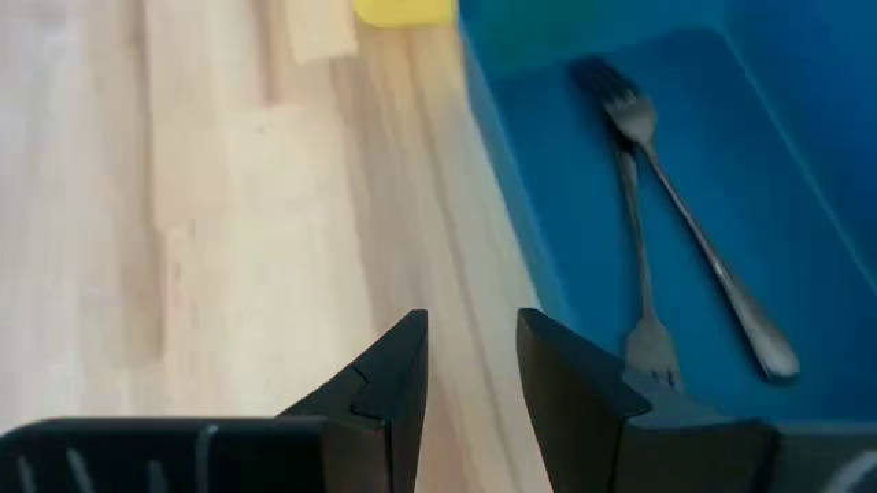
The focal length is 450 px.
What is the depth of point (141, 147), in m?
0.265
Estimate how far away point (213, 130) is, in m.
0.267
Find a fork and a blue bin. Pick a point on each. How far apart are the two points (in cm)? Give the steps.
Fork: pixel (628, 108), depth ~ 25.0 cm
Blue bin: pixel (754, 70), depth ~ 26.2 cm
Offset across the image ~ 8.5 cm
Depth offset = 26.2 - 25.0 = 1.2 cm
Straight-line distance = sqrt(offset across the image**2 + depth offset**2) = sqrt(8.5**2 + 1.2**2) = 8.6 cm
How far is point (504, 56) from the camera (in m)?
0.263
